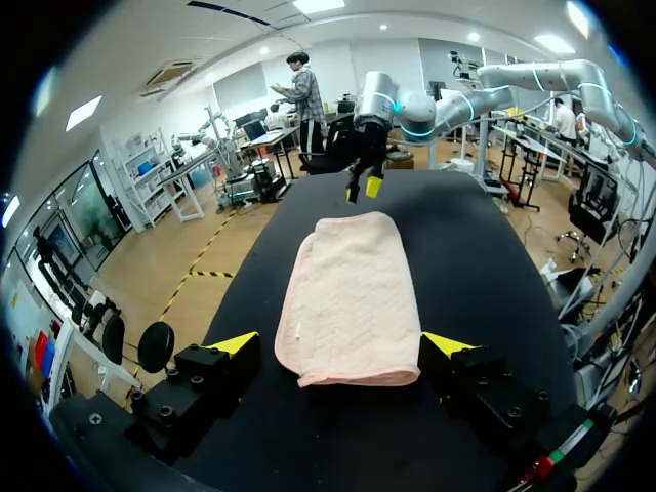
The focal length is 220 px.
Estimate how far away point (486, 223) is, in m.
0.46
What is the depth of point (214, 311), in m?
1.32
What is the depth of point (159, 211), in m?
2.81
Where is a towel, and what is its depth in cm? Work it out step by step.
Pixel: (354, 301)
Edges: (284, 299), (416, 298)
Size in the image = sqrt((416 - 284)^2 + (299 - 298)^2) = 132 px
True size: about 22.2 cm
Depth = focal length * true size / size in the image = 220 * 22.2 / 132 = 37.0 cm
